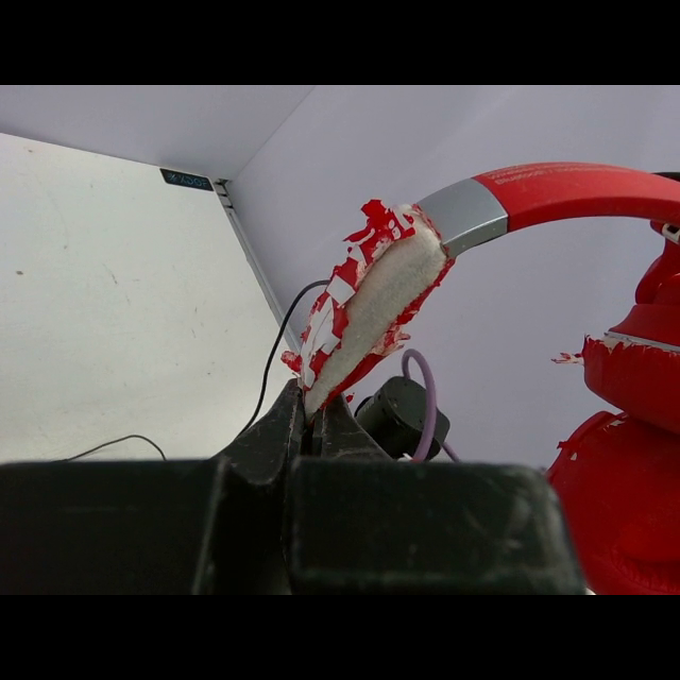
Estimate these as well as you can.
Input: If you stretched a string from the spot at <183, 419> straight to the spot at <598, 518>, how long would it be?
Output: roughly 20.3in
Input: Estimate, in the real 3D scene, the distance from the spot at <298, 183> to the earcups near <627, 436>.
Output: roughly 29.9in
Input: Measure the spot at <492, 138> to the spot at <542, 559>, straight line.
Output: roughly 27.2in
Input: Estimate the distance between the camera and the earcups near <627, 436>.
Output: roughly 5.8in
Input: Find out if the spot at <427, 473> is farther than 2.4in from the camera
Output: no
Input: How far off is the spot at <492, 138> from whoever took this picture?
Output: roughly 23.8in
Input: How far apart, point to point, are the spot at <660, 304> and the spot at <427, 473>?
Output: roughly 5.2in
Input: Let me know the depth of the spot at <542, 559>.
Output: roughly 1.2in
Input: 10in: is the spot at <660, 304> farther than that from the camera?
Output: no
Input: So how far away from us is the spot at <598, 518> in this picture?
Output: roughly 6.1in
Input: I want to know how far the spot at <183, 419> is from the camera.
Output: roughly 22.4in
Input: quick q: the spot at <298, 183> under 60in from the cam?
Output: yes
